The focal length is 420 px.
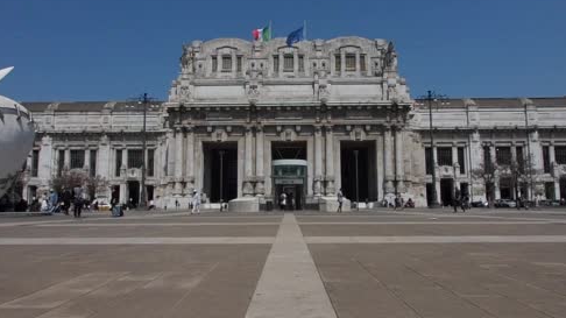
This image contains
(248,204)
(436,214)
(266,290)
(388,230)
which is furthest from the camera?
(248,204)

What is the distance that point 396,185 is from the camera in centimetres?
5414

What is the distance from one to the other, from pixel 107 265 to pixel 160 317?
11.8 feet

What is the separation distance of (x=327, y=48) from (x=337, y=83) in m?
7.49

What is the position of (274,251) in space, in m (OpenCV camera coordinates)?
(-0.17, 1.85, 8.40)

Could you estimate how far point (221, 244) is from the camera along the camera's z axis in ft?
32.1

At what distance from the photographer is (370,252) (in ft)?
26.8

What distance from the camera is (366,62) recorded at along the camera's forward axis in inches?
2407

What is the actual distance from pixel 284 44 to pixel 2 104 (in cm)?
4087

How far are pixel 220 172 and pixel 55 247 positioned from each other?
53353mm

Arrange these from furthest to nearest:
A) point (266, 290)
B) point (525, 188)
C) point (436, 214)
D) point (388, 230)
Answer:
point (525, 188), point (436, 214), point (388, 230), point (266, 290)

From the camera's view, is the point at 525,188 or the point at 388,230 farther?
the point at 525,188

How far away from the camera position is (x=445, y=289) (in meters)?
4.78

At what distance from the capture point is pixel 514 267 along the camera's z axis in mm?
6214

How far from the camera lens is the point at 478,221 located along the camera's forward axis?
18.2m

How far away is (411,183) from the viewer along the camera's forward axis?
56.4 m

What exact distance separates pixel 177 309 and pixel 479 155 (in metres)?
70.8

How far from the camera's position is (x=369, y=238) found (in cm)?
1090

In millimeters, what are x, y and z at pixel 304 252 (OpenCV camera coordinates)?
(423, 1816, 8139)

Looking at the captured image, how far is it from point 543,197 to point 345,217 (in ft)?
180

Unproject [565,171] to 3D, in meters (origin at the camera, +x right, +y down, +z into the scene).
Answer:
(45.71, 2.06, 66.59)

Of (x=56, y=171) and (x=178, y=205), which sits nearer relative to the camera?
(x=178, y=205)

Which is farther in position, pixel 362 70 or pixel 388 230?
pixel 362 70
